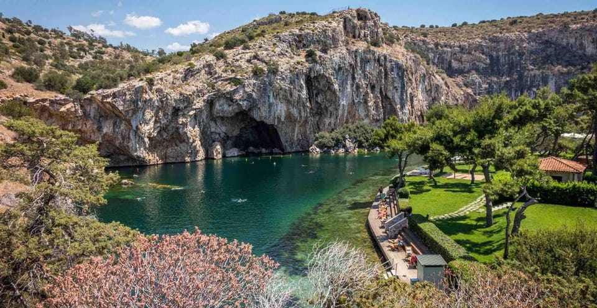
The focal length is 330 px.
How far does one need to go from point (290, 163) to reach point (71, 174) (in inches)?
2126

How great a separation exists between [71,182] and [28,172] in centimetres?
159

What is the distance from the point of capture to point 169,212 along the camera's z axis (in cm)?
3231

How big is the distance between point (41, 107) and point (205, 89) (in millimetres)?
28672

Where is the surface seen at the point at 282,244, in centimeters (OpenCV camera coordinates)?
(-110, 629, 2305)

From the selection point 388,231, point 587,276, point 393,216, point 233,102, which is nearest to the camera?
point 587,276

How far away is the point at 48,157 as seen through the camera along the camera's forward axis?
44.6 feet

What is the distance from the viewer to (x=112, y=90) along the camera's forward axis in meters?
57.9

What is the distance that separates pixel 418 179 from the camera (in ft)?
132

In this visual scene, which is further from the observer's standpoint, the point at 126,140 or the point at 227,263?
the point at 126,140

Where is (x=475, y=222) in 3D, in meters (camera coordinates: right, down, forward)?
(11.44, 4.44, 21.56)

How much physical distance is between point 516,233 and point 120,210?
1290 inches

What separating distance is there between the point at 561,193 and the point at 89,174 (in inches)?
1111

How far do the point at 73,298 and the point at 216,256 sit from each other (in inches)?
132

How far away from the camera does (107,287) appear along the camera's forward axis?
320 inches

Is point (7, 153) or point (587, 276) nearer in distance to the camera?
point (587, 276)

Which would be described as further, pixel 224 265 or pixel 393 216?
pixel 393 216

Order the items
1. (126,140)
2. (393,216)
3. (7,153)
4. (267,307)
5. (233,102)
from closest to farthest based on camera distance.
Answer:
(267,307) → (7,153) → (393,216) → (126,140) → (233,102)

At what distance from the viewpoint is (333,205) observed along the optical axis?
3328cm

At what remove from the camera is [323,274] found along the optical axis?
14.0m

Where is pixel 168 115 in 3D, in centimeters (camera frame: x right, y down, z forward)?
(-2585, -775, 6650)

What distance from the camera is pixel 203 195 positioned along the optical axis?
39156 millimetres

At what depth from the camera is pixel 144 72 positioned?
68.0 m
